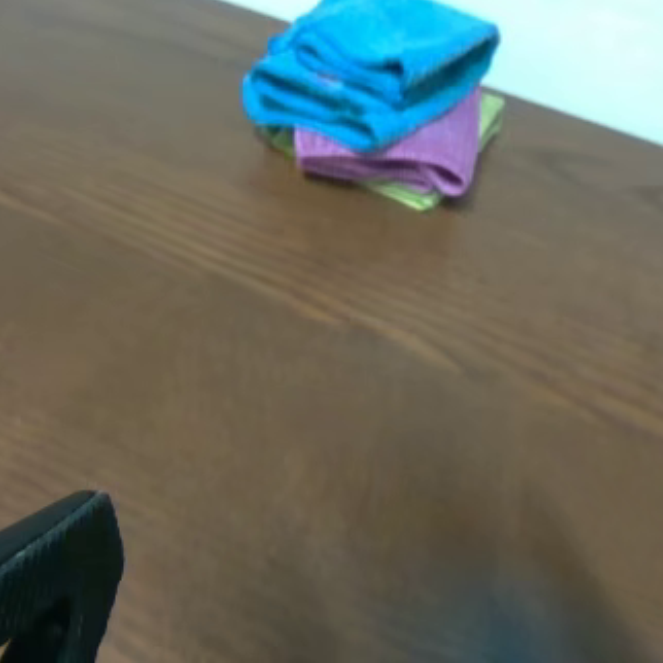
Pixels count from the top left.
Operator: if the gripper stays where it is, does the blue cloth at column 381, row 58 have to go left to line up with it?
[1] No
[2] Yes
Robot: 1
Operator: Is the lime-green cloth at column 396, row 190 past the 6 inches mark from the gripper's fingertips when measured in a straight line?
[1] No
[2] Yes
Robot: 2
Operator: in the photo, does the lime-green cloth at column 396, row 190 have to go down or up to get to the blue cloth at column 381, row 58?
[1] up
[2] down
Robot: 1
